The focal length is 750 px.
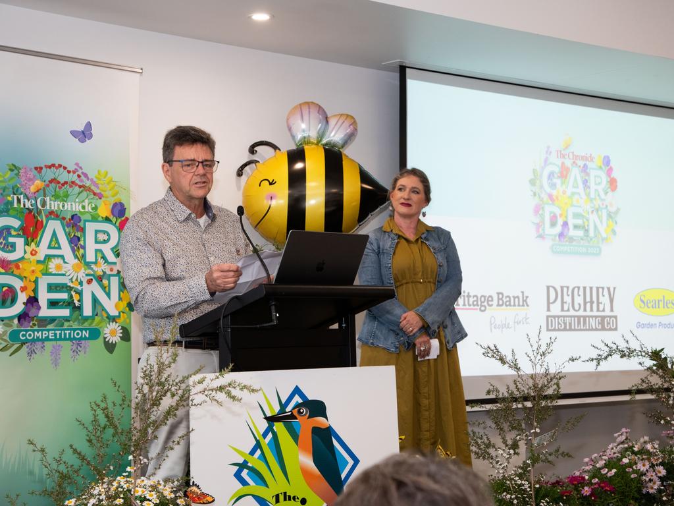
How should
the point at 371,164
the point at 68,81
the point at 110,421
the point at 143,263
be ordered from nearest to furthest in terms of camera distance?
1. the point at 110,421
2. the point at 143,263
3. the point at 68,81
4. the point at 371,164

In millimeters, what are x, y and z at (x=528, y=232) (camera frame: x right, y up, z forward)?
(1222, 128, 4754)

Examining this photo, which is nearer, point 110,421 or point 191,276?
point 110,421

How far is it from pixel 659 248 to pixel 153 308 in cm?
399

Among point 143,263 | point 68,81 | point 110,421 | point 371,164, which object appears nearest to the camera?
point 110,421

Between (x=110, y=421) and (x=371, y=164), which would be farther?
(x=371, y=164)

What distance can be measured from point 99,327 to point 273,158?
1154 mm

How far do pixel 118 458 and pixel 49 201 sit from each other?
6.19 ft

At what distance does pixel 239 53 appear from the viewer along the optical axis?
4066 mm

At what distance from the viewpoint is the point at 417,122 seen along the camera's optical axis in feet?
14.3

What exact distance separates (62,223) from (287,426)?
196 cm

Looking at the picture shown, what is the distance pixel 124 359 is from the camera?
3600 mm

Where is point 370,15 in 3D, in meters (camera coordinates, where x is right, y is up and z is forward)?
(0.16, 1.15, 3.61)

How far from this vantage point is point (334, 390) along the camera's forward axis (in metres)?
2.12

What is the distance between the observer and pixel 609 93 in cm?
513

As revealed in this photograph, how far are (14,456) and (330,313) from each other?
1.83 m

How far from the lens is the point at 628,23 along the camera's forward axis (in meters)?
4.34

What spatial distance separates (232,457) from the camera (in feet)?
6.37

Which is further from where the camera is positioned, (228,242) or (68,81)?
(68,81)

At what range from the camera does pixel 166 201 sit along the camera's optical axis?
2879 millimetres

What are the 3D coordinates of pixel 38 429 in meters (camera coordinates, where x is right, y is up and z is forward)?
(-1.34, -0.79, 3.36)

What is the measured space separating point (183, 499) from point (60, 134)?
2.23 m

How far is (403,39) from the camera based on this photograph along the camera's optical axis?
397 cm
